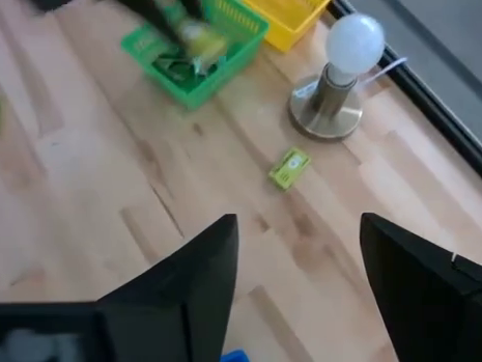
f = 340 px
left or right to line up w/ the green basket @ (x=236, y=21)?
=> left
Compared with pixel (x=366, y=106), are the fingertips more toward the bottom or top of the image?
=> bottom
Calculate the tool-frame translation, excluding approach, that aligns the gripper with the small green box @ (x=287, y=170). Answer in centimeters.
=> right by 0.4, down by 8.1
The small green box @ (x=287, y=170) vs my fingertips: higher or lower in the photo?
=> higher
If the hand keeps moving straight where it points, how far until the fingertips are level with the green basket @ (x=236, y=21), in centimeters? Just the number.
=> 40.9
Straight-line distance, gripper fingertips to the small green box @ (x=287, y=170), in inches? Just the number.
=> 11.7
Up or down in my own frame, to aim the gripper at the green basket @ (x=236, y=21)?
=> up
